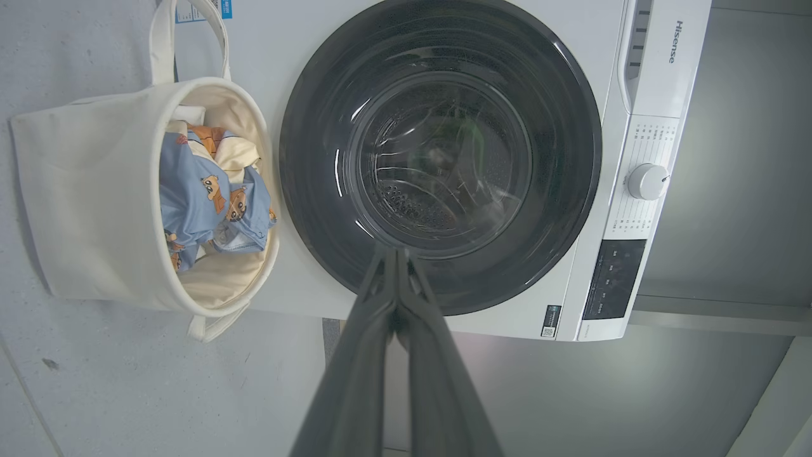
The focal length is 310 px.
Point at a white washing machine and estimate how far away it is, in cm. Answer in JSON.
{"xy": [548, 78], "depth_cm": 42.4}
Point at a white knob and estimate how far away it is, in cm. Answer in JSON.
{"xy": [647, 183], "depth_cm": 45.4}
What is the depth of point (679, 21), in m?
0.402
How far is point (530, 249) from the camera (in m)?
0.495
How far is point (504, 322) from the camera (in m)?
0.567
